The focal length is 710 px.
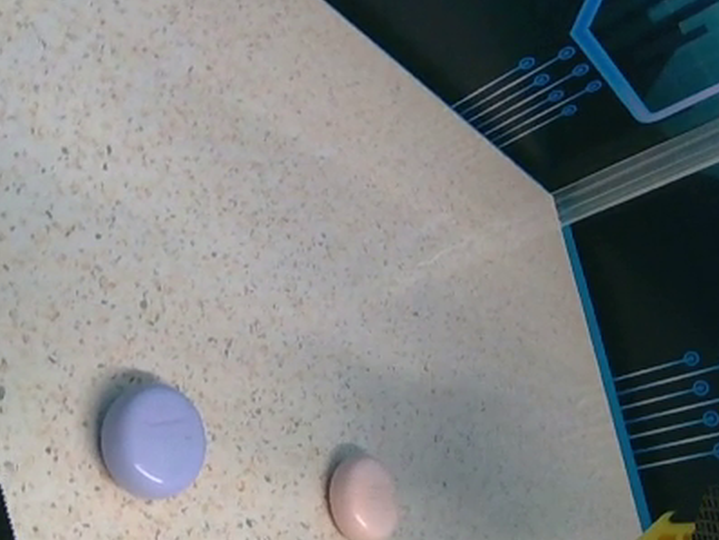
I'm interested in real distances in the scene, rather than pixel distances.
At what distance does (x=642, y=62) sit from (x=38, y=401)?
73.0 centimetres

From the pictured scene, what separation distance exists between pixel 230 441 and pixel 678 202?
0.762 m

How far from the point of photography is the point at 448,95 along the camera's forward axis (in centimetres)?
80.1

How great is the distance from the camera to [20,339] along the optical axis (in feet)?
0.932

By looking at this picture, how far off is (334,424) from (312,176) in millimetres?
179

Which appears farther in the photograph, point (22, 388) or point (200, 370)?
point (200, 370)

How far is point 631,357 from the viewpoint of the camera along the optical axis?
0.903 metres

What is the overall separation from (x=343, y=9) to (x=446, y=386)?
37.3cm

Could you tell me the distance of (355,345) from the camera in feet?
1.546

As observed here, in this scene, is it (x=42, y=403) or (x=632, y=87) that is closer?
(x=42, y=403)

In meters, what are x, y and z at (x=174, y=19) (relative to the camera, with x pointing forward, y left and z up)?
(0.443, 0.118, 0.160)

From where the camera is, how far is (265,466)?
0.367 meters

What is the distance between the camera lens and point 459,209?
27.24 inches

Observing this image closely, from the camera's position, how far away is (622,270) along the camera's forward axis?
0.943 meters

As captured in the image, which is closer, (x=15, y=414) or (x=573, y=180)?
(x=15, y=414)

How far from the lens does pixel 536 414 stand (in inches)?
26.09

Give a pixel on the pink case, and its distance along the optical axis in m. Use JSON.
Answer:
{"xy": [361, 499], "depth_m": 0.391}

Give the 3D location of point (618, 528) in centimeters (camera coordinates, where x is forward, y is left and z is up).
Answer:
(71.4, -25.9, -25.9)
